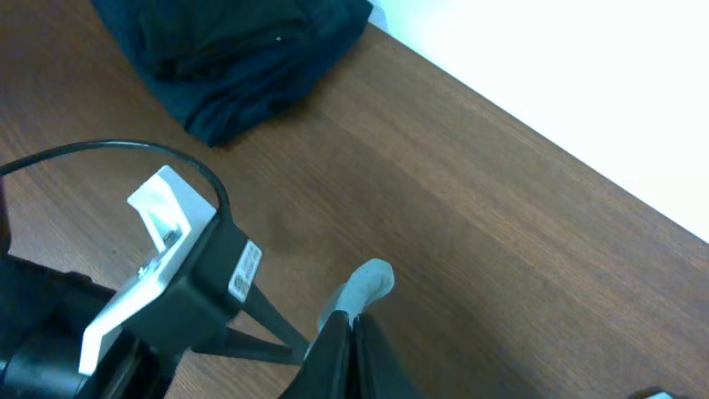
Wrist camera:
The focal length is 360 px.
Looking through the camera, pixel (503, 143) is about 41.8 centimeters away.
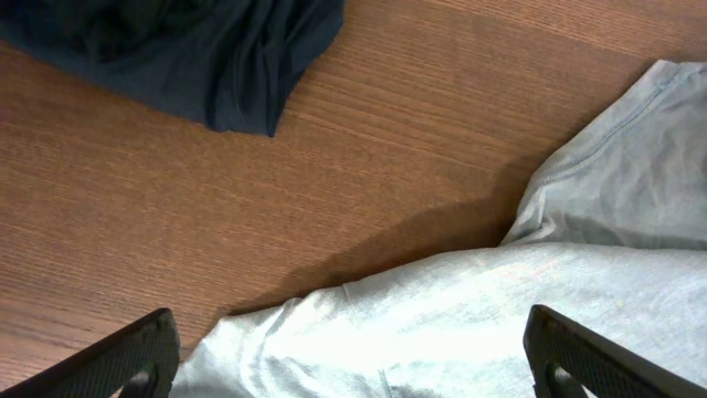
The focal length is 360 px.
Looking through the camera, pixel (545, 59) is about 24.5 centimeters away.
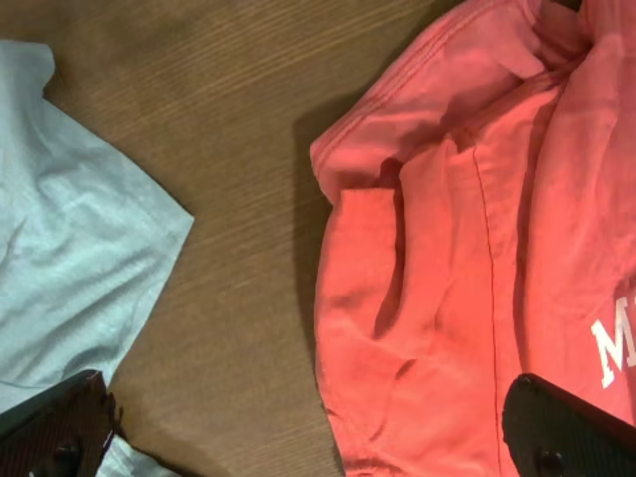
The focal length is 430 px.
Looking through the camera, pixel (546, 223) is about 24.0 centimeters away.
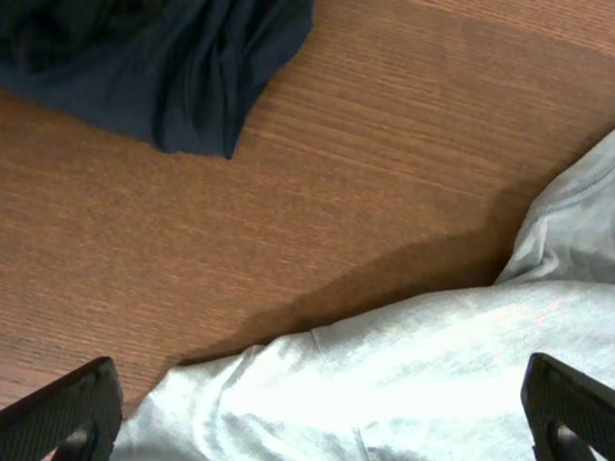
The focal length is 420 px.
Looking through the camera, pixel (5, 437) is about 6.4 centimeters away.
